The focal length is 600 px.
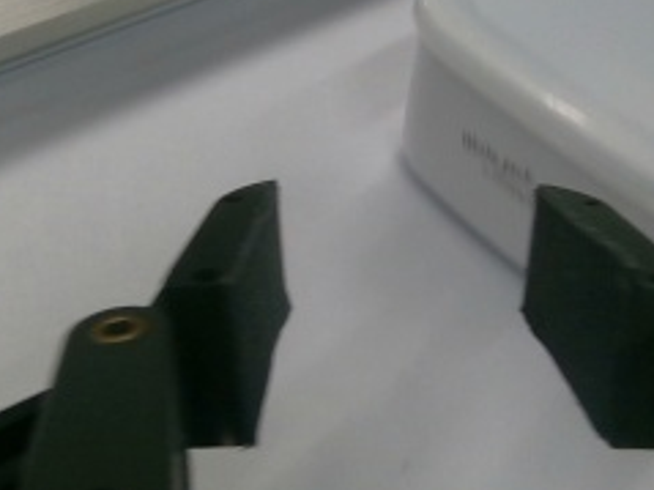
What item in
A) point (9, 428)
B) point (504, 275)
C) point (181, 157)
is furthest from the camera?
point (181, 157)

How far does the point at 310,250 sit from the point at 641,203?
9.6 cm

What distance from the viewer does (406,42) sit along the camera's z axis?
0.842ft

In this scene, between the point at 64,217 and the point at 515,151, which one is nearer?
the point at 515,151

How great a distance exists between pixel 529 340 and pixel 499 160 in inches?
2.13

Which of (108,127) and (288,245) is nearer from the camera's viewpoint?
(288,245)

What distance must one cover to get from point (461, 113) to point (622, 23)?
0.05 meters

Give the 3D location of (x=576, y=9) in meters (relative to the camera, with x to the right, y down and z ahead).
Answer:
(0.070, -0.066, 0.163)

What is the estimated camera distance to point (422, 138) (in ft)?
0.62

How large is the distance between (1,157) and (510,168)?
16.5 centimetres

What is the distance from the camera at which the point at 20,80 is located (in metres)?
0.23

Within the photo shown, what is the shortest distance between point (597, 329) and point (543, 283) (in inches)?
0.73

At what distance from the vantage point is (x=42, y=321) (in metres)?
0.17

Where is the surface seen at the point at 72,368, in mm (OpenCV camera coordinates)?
(-29, 14, 71)

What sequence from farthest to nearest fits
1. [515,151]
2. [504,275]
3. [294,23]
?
[294,23] → [504,275] → [515,151]

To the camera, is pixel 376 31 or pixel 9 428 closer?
pixel 9 428

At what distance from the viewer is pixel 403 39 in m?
0.26

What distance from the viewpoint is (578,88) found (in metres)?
0.14

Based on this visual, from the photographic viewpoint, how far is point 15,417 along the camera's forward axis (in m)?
0.07

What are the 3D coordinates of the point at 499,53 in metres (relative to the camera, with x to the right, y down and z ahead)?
(0.044, -0.049, 0.149)

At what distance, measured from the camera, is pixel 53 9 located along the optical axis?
9.08 inches

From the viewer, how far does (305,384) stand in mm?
161

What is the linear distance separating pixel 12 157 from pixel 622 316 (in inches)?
7.73
